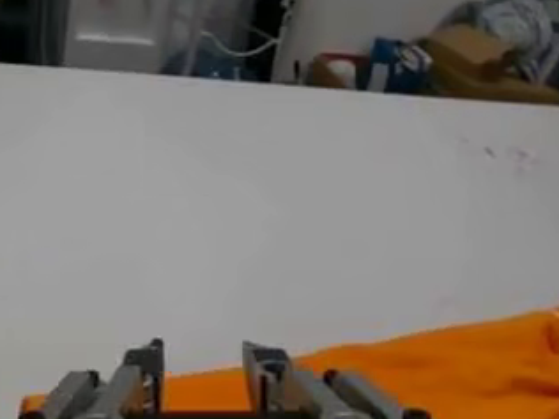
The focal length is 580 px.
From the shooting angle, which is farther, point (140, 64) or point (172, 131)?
point (140, 64)

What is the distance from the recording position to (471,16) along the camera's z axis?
2669mm

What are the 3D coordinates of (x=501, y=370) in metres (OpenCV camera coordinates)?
(0.135, 0.100, 0.385)

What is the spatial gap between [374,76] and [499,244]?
80.86 inches

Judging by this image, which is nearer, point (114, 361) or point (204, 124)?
point (114, 361)

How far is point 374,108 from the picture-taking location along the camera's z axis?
0.756m

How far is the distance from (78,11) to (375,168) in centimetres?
124.6

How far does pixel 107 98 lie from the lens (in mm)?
563

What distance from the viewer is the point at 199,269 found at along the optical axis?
1.289 ft

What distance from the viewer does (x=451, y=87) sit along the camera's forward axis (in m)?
2.436

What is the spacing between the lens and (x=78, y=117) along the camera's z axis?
516 millimetres

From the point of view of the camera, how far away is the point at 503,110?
90.3 cm

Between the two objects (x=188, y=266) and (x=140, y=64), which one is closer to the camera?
(x=188, y=266)

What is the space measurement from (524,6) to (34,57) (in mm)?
2011

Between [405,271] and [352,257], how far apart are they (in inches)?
1.68

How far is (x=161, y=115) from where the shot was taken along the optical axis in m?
0.569

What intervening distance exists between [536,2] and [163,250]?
8.718ft

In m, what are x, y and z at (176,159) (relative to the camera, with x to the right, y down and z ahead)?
(-0.092, -0.044, 0.505)

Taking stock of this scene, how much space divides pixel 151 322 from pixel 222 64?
68.22 inches

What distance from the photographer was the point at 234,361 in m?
0.335

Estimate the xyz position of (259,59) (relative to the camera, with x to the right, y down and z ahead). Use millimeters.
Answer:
(-78, -525, 2061)

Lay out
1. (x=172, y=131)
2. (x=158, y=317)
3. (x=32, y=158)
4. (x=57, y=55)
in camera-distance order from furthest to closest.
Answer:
(x=57, y=55)
(x=172, y=131)
(x=32, y=158)
(x=158, y=317)

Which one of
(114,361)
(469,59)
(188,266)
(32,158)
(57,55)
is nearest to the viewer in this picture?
(114,361)
